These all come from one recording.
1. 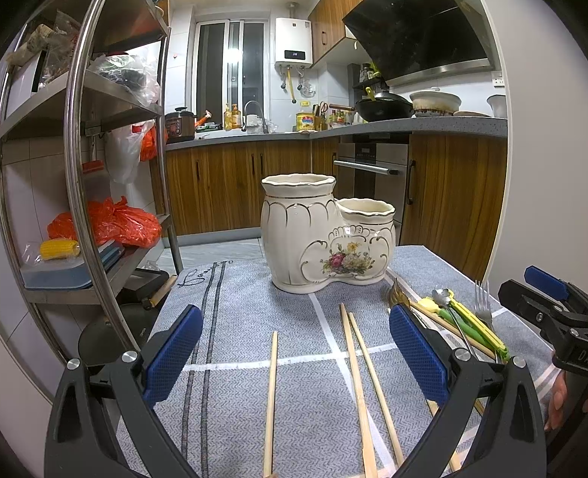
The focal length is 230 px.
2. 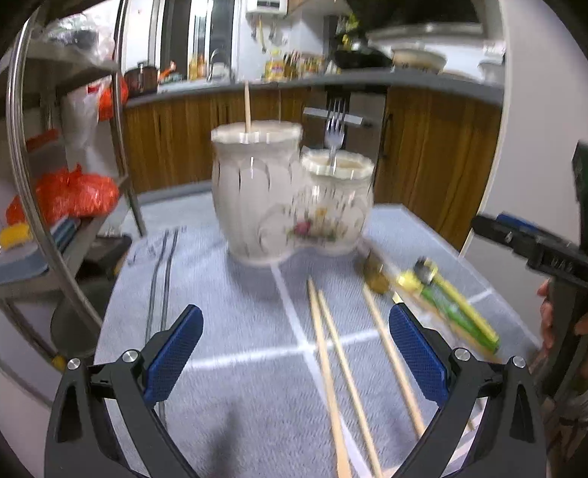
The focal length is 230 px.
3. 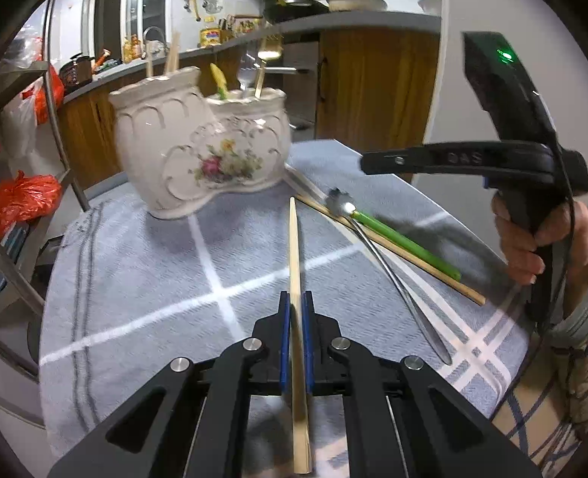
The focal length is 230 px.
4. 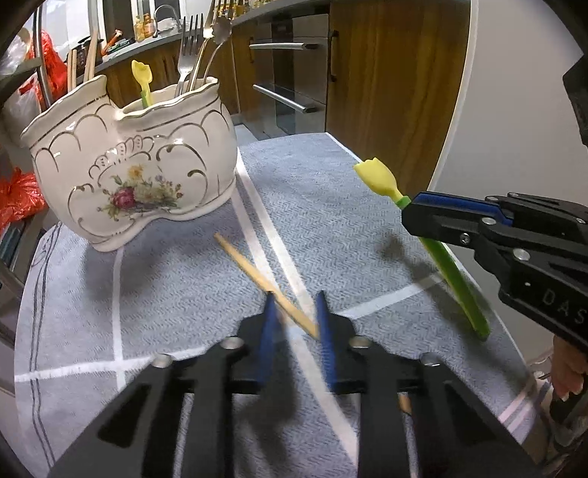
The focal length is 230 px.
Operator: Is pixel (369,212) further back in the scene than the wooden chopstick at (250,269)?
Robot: Yes
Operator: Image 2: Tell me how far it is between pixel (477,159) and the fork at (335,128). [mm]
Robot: 368
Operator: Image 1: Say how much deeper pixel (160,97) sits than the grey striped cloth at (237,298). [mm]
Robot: 384
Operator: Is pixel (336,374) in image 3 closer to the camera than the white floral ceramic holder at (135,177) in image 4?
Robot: Yes
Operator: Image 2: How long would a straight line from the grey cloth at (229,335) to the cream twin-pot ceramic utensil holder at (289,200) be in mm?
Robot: 126
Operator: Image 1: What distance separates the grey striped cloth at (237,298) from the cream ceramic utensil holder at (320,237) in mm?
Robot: 123
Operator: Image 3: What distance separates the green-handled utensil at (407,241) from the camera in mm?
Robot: 178
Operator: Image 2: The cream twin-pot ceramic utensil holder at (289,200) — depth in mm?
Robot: 202
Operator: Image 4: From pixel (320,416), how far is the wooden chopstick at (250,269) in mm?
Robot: 97
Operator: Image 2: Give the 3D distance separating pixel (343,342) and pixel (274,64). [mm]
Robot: 2003
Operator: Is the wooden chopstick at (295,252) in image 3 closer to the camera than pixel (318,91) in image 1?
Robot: Yes
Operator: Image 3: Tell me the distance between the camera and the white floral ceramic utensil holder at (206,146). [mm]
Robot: 177
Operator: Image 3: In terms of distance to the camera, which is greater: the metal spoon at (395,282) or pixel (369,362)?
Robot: metal spoon at (395,282)
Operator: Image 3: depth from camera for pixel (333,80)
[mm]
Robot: 546
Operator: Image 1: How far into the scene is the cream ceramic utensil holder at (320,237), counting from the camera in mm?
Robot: 246
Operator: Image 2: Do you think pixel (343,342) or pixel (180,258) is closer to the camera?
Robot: pixel (343,342)
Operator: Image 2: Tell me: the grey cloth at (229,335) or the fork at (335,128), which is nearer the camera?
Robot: grey cloth
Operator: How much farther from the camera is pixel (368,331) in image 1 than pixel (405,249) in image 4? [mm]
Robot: 62
